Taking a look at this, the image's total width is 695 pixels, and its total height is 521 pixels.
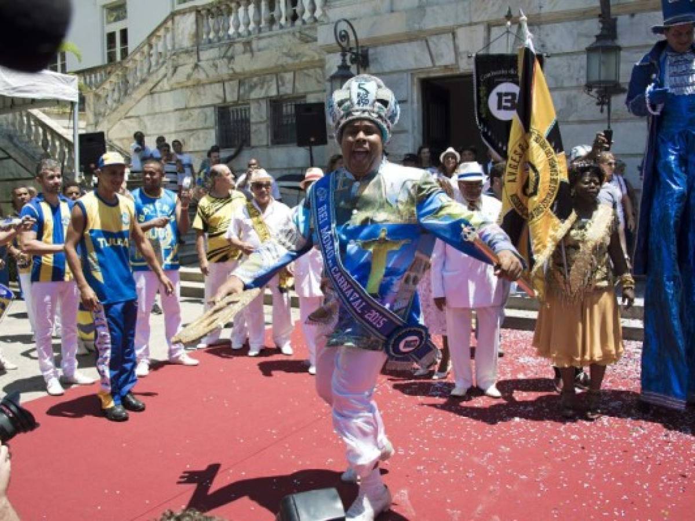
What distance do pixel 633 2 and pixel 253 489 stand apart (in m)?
10.2

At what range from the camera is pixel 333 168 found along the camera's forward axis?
8375 mm

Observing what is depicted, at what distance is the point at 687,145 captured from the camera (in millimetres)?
5074

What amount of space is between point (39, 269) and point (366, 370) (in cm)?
413

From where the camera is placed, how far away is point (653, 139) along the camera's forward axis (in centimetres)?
523

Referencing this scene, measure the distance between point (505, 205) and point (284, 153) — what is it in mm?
11908

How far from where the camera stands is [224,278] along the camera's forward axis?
8047 millimetres

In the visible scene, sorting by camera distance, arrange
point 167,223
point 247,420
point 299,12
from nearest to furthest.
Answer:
point 247,420 → point 167,223 → point 299,12

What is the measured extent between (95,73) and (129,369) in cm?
1841

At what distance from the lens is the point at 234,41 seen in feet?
56.3

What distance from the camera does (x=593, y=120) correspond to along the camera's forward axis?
1183 centimetres

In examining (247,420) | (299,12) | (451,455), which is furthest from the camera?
(299,12)

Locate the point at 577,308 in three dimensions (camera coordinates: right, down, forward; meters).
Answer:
(1.73, 0.36, 5.20)

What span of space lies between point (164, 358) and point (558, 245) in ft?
14.8

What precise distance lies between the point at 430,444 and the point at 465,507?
0.94 metres

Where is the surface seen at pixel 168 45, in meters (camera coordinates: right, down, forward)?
(-4.83, -5.81, 18.73)

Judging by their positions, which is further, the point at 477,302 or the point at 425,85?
the point at 425,85

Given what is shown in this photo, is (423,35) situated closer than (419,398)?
No

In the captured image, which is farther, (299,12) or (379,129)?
(299,12)

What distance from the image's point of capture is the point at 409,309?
11.9ft

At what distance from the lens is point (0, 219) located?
7613 millimetres

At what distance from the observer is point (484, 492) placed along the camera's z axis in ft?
13.2

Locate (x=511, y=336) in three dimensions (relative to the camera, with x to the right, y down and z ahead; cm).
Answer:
(196, 91, 828)
